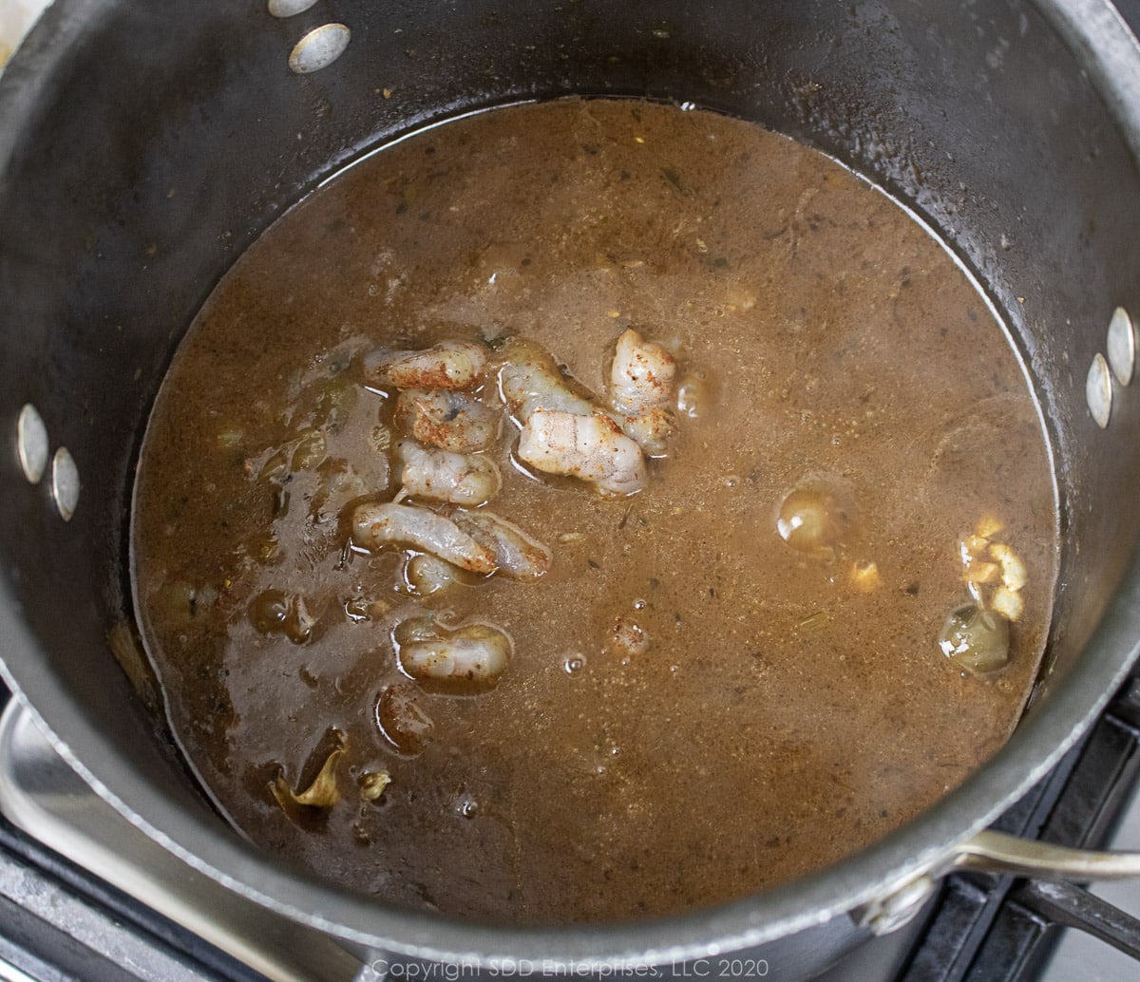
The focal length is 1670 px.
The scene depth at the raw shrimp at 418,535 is 46 centimetres.
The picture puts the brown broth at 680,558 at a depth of 47 centimetres.
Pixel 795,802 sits 44 centimetres from the camera.
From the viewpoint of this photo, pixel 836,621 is 46 centimetres away.
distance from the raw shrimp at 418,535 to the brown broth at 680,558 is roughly 7 centimetres
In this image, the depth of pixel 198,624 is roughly 47 centimetres.
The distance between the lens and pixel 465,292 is 50 centimetres.
